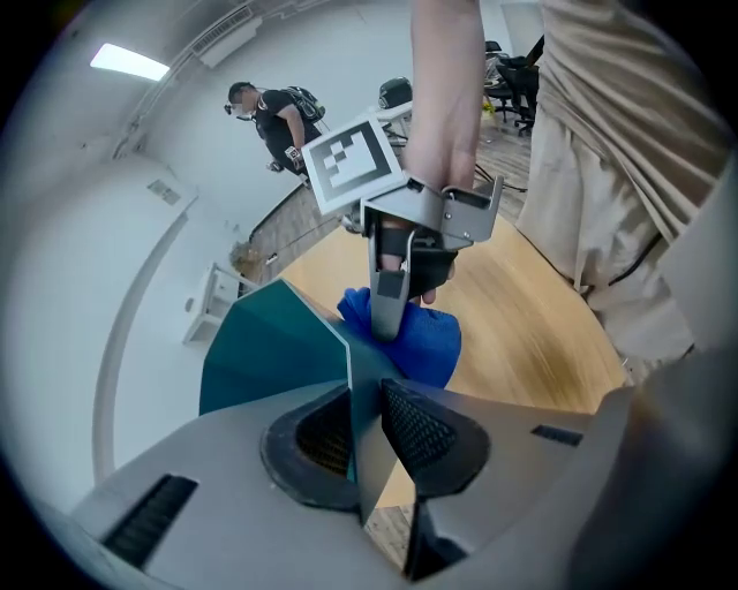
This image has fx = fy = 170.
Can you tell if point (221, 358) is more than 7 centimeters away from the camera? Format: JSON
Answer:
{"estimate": true}
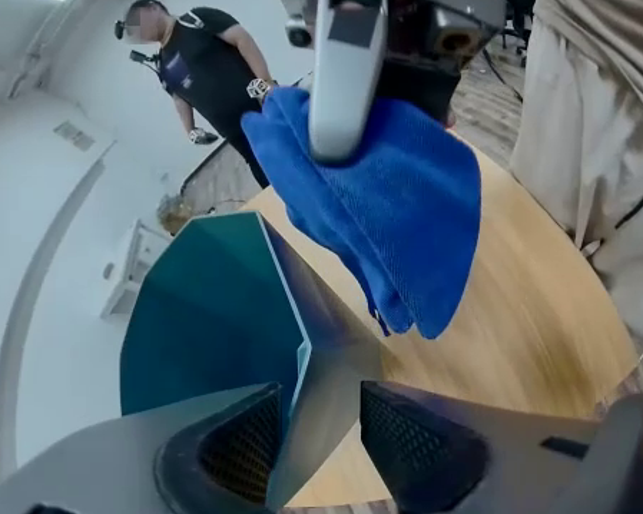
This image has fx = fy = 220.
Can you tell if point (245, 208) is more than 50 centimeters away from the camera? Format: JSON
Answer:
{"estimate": true}
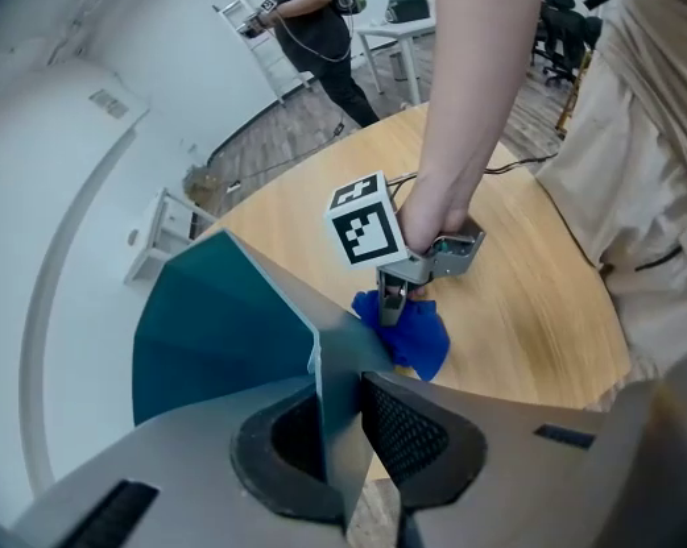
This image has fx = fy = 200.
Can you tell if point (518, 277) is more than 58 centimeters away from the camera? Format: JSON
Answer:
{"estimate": false}
